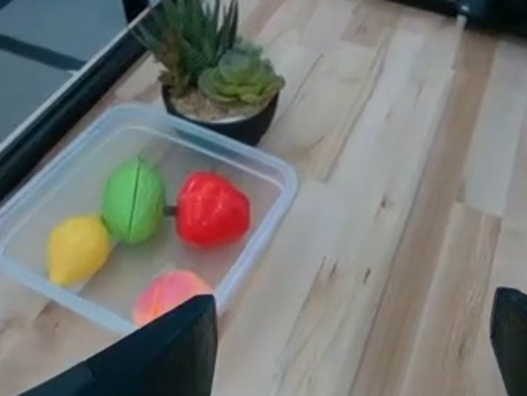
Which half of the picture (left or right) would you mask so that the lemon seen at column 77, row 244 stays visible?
Right.
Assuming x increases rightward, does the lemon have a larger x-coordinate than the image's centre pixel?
No.
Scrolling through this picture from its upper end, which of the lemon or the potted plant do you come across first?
The potted plant.
